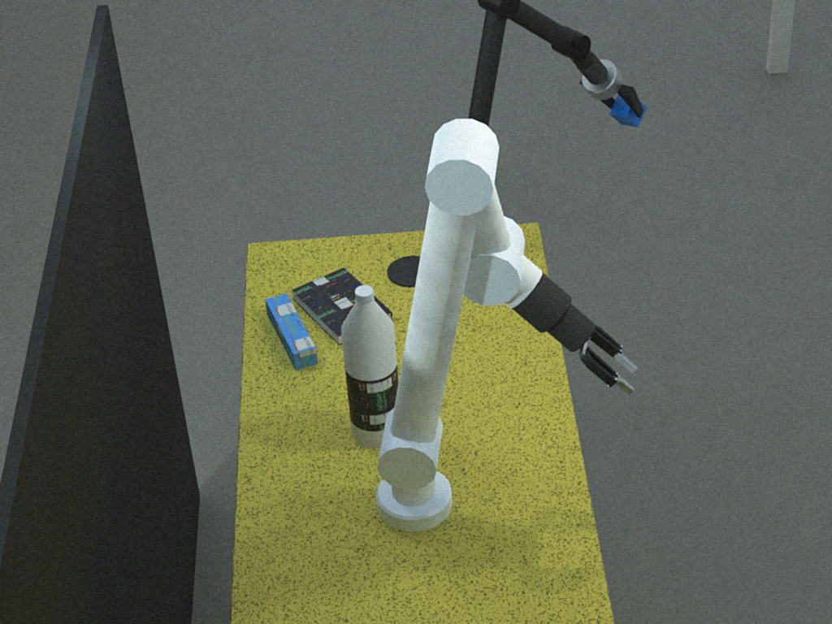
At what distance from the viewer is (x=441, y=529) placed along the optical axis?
2695 mm

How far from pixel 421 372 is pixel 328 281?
2.364ft

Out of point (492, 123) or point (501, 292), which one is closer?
point (501, 292)

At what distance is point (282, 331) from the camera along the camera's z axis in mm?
3048

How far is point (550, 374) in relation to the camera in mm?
2978

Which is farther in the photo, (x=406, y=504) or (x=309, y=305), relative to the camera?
(x=309, y=305)

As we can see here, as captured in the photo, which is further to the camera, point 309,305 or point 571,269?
point 571,269

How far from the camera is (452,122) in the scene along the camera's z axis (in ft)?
7.592

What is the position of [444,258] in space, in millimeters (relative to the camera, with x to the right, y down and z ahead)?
(41, -76, 2362)

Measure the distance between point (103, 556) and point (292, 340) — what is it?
61.5cm

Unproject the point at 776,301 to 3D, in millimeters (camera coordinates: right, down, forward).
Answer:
(920, -28, 4230)

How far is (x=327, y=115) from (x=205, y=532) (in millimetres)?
1731

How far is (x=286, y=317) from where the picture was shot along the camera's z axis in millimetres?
3081

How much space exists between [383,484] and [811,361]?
1.666 m

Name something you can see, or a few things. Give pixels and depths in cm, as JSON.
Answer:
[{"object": "cube", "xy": [626, 113], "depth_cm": 336.1}, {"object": "bottle", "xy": [369, 367], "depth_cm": 273.5}]

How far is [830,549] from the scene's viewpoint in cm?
356.4

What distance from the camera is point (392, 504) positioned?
2.694 meters

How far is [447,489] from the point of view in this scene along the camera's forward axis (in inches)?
106.91
